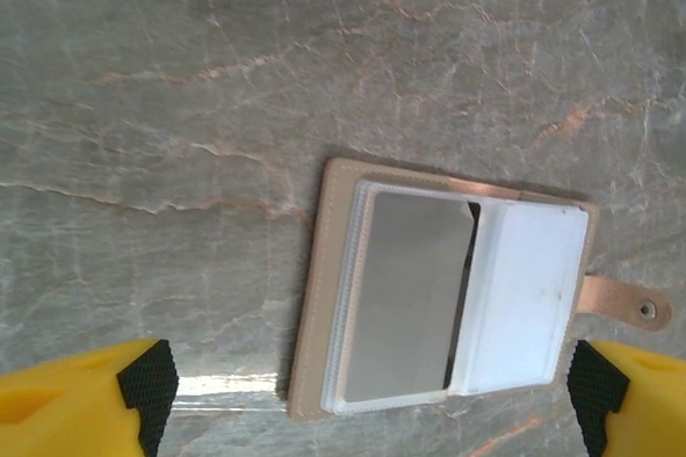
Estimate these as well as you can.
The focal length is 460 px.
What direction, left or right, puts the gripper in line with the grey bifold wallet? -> right
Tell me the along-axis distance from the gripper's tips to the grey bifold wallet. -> 94 mm
